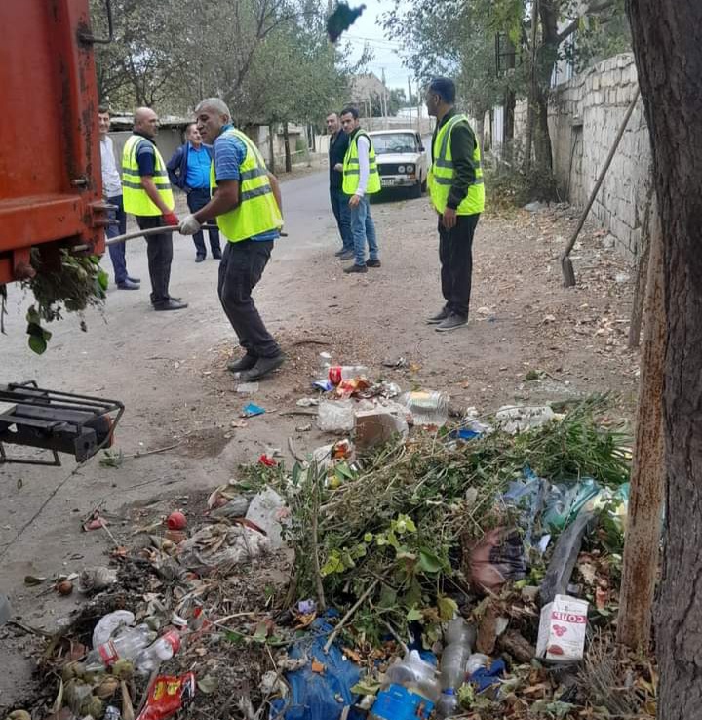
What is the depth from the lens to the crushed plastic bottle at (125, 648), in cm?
263.3
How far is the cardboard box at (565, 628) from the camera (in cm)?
237.1
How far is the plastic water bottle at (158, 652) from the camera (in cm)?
256.6
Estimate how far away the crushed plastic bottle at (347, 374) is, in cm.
521.1
